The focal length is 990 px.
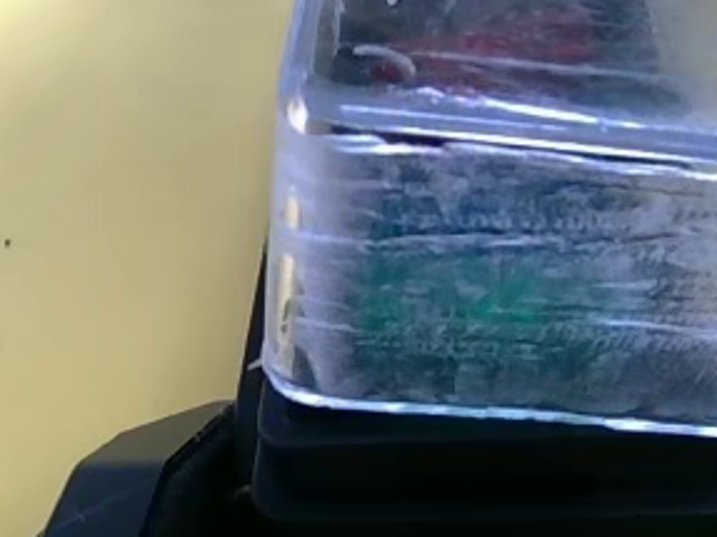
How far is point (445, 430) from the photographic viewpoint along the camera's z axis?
0.07 meters

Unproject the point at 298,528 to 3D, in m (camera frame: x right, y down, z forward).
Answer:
(-0.004, 0.019, 0.071)

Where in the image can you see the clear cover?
(573, 131)

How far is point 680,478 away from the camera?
0.230 feet

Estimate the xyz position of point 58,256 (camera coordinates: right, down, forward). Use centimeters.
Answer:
(-4.0, -0.2, 13.2)

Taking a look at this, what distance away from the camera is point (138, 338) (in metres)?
0.12

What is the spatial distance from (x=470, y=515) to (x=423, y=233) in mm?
22

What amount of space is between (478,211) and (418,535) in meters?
0.03

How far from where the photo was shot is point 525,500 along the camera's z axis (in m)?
0.07

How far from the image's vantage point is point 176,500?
2.81 inches

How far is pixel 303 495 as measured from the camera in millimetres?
72

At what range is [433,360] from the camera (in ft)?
0.21

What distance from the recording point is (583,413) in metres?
0.07
